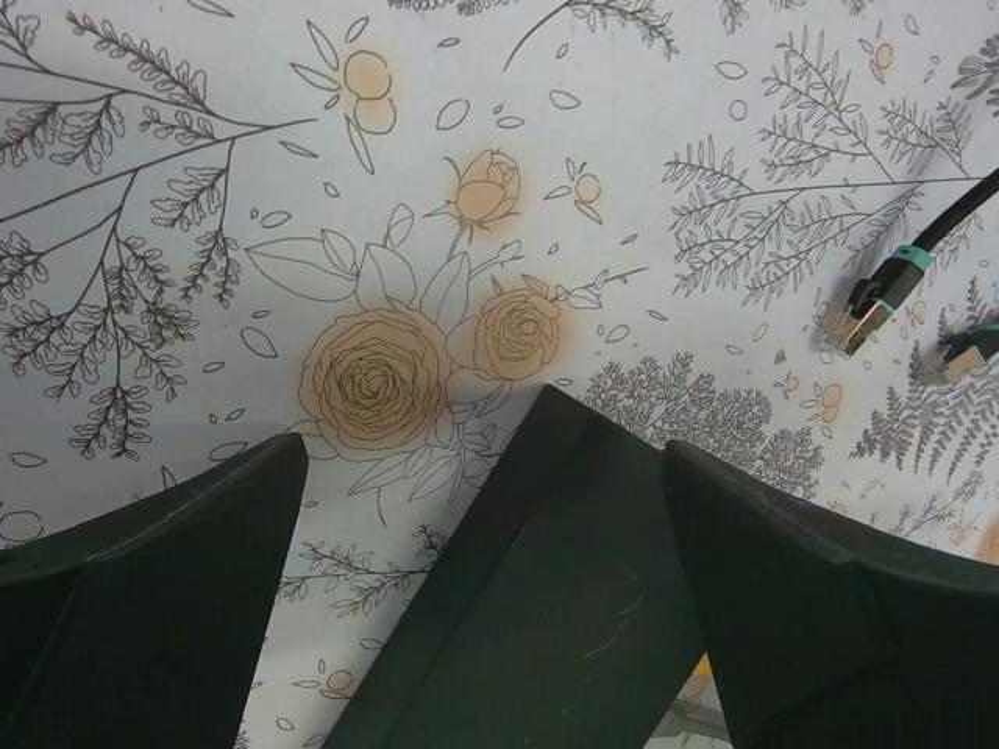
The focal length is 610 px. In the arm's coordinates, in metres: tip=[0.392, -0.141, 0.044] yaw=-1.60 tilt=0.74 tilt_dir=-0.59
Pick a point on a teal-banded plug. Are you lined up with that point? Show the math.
Teal-banded plug: at (879, 295)
Spot straight below the gripper: (446, 425)
Offset right in the image ≈ 0.151 m
Offset up in the image ≈ 0.030 m
Image right, in the arm's axes = (cos(yaw), sin(yaw)) = (cos(-1.60), sin(-1.60)) = (-0.029, -1.000)
Image up, in the arm's axes = (-sin(yaw), cos(yaw)) = (1.000, -0.029)
Move = offset right × image right + offset up × image up = 0.151 × (-0.029, -1.000) + 0.030 × (1.000, -0.029) = (0.026, -0.152) m
Target = tip + move = (0.392, -0.141) + (0.026, -0.152) = (0.418, -0.293) m
Length of the move = √(0.026² + (-0.152)²) = 0.154 m
Lined up (within 0.02 m)? 0.154 ≥ 0.02, so no
